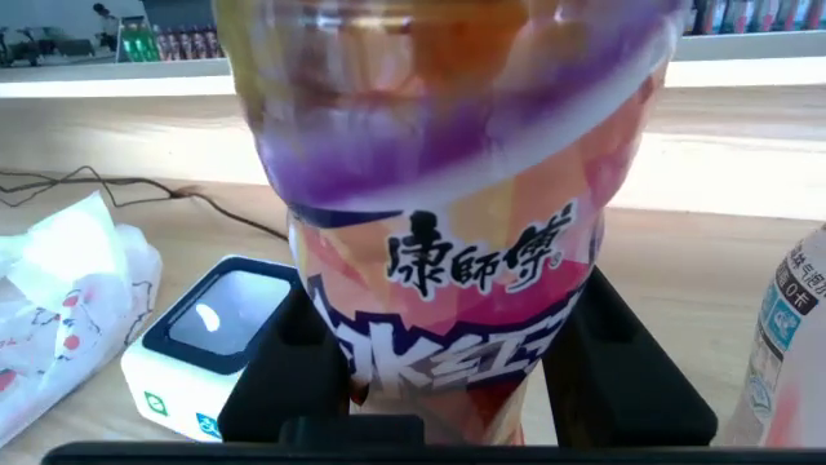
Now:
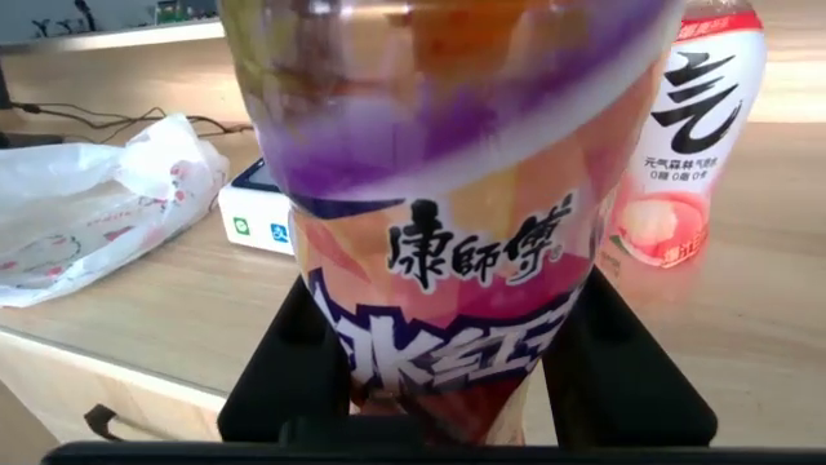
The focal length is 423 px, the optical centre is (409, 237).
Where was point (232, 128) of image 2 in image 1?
[180, 191]
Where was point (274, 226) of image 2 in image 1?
[200, 416]
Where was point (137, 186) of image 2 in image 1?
[35, 291]
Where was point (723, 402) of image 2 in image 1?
out of view
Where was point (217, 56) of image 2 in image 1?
[162, 106]
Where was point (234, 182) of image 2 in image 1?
[147, 337]
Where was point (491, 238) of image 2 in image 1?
moved
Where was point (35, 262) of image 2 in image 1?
out of view
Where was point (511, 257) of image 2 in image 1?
on the gripper
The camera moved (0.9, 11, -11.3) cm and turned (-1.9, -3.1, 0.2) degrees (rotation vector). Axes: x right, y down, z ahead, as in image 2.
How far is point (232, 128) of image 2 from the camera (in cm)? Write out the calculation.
Same point in image 1: (180, 191)
Lens distortion: small
Without the rotation = (180, 191) rotated by (1.9, 3.1, -0.2) degrees = (208, 179)
Shift in y = 179 − 128 = 51 px
Pixels from centre = 179 − 237 = -58 px
Depth = (focal length × move down − pixels from centre × move ahead) ÷ shift = (423 × 11 − (-58) × (-11.3)) ÷ 51 = (4653 − 655.4) ÷ 51 = 3997.6 ÷ 51 = 78.4 cm
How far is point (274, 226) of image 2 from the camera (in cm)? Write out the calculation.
Same point in image 1: (200, 416)
Lens distortion: small
Without the rotation = (200, 416) rotated by (1.9, 3.1, -0.2) degrees = (231, 396)
Shift in y = 396 − 226 = 170 px
Pixels from centre = 396 − 237 = 159 px
Depth = (focal length × move down − pixels from centre × move ahead) ÷ shift = (423 × 11 − 159 × (-11.3)) ÷ 170 = (4653 − (-1796.7)) ÷ 170 = 6449.7 ÷ 170 = 37.9 cm
